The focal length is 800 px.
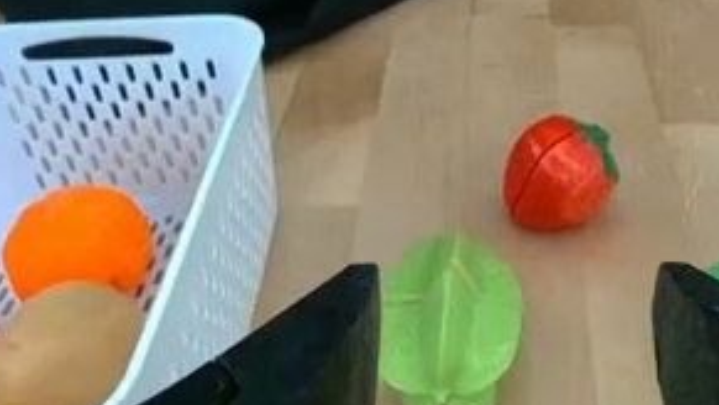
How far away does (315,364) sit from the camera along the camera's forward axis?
75 millimetres

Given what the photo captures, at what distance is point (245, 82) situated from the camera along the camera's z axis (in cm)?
28.3

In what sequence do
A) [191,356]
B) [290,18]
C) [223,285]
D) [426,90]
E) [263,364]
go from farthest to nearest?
[290,18], [426,90], [223,285], [191,356], [263,364]

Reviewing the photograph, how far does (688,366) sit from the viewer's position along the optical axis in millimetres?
90

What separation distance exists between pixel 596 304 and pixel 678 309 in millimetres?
210

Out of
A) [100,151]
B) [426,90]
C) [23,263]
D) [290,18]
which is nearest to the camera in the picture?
[23,263]

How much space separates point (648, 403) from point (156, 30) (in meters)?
0.230

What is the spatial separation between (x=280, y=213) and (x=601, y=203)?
138 mm

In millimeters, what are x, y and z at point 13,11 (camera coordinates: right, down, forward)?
(-211, -118, 511)

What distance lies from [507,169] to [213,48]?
128mm

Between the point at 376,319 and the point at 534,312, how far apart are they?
21.4 centimetres

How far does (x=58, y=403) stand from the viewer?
0.254m

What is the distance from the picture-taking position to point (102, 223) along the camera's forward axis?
1.010 ft

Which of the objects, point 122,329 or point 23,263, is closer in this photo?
point 122,329

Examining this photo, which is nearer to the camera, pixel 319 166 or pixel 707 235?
pixel 707 235

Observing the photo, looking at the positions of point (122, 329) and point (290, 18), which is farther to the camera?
point (290, 18)

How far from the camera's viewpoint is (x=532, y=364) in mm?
279

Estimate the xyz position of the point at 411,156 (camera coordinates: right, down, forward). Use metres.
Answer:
(0.025, -0.022, 0.378)

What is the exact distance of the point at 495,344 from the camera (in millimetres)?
248

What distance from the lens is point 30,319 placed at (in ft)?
0.872

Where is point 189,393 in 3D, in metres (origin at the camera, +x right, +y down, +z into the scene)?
(-0.014, 0.016, 0.070)

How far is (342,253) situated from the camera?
333mm

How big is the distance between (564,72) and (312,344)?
366mm
